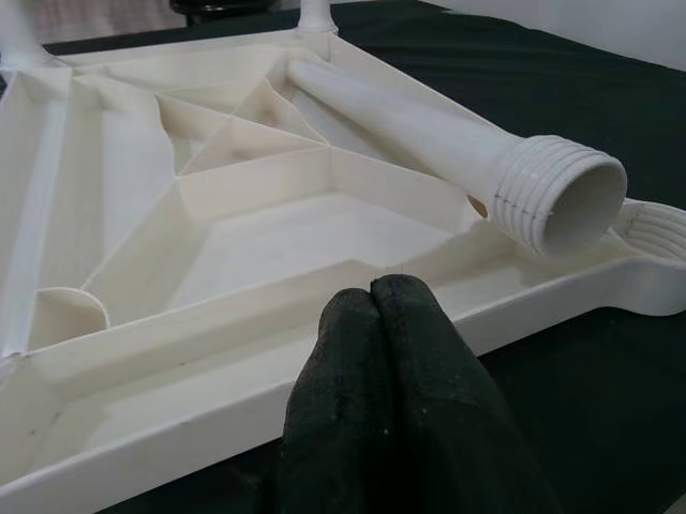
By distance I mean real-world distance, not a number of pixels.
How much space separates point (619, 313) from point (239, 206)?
194 mm

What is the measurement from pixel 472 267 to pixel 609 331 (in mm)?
64

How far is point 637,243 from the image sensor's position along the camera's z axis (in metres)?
0.20

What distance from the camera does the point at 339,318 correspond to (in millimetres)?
77

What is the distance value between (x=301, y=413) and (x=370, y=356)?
0.01 m

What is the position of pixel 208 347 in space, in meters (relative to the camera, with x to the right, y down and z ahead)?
(-0.051, 0.033, 0.161)

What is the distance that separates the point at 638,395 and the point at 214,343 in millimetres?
166

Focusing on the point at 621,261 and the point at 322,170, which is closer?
the point at 621,261

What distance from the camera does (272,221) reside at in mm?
235

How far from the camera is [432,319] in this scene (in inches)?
2.93

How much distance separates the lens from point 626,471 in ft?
0.50

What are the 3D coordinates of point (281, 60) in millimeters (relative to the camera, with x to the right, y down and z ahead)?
(-56, -169, 371)

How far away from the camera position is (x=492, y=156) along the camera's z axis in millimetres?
166

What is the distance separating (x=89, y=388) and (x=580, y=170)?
0.18 meters

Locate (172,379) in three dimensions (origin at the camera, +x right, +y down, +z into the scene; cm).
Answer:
(-6.3, 4.4, 15.7)

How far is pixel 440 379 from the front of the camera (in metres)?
0.06

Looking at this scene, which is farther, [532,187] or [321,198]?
[321,198]

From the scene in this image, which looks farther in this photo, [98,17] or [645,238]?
[98,17]

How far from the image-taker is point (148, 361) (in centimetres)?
15.4

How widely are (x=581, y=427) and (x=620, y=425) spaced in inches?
0.61

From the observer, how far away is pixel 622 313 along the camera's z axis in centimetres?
19.5

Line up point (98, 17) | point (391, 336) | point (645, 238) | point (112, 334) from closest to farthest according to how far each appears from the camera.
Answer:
1. point (391, 336)
2. point (112, 334)
3. point (645, 238)
4. point (98, 17)

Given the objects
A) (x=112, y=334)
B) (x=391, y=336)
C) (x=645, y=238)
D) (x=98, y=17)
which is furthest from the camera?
(x=98, y=17)
